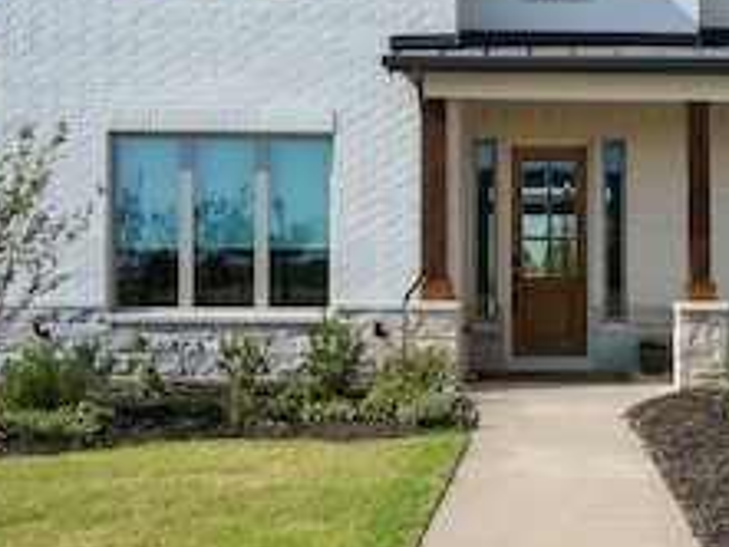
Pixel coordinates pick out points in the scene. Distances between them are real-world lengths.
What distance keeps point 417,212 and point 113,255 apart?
3.29 meters

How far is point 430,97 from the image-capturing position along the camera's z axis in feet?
39.4

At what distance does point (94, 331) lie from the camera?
13.0 meters

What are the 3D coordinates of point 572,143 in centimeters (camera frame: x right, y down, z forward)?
(248, -156, 1357)

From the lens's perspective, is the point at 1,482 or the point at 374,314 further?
the point at 374,314

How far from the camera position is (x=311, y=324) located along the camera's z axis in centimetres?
1262

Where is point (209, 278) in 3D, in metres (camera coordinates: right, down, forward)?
(-1.60, 0.04, 13.01)

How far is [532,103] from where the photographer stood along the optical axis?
44.5ft

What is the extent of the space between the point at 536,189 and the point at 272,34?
139 inches

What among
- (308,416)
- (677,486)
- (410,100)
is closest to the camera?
(677,486)

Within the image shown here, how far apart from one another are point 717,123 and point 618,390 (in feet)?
12.1

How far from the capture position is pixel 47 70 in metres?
13.2

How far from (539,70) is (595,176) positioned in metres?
2.35

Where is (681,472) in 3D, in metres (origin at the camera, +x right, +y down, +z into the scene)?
(2.10, 1.34, 7.52)

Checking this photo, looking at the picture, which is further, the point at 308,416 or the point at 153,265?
the point at 153,265

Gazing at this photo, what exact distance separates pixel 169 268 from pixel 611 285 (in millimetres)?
4986

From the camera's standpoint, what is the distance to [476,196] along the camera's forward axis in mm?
13791

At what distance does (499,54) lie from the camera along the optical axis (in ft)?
37.9

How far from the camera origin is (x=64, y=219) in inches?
490

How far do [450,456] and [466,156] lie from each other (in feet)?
19.3

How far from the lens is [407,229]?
12.5 metres

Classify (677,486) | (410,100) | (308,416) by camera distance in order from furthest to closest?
(410,100) → (308,416) → (677,486)
